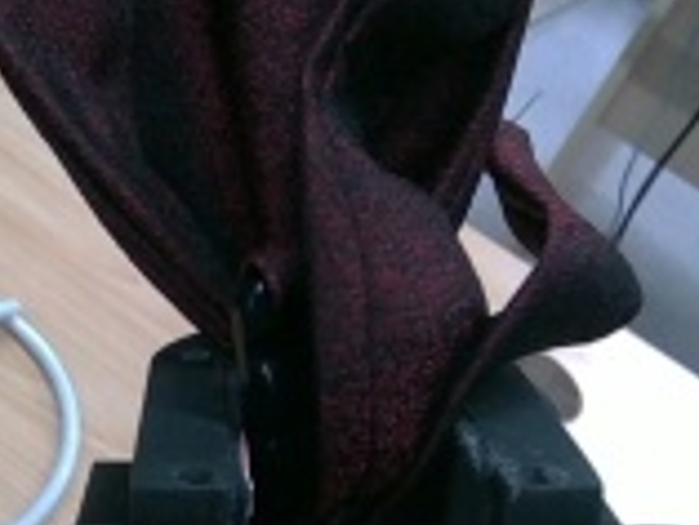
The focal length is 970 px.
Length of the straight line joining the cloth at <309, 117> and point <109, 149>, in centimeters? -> 2.0 centimeters
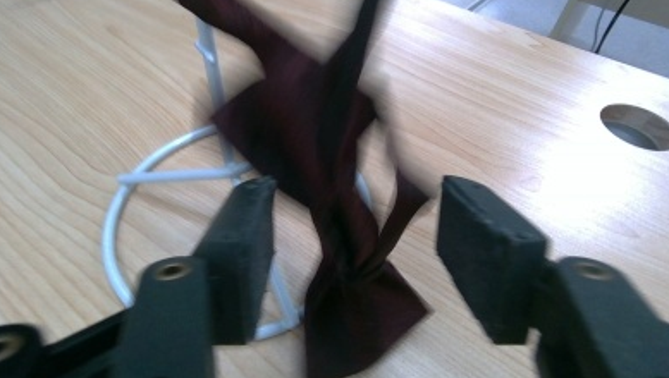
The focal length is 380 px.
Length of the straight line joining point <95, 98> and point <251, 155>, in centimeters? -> 18.6 centimeters
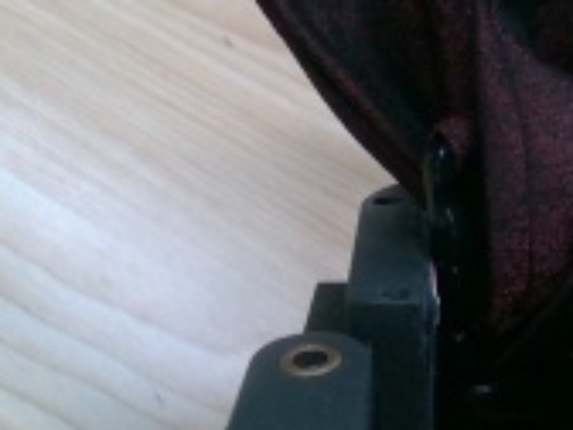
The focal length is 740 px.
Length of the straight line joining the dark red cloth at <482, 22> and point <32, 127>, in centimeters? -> 18.5 centimeters
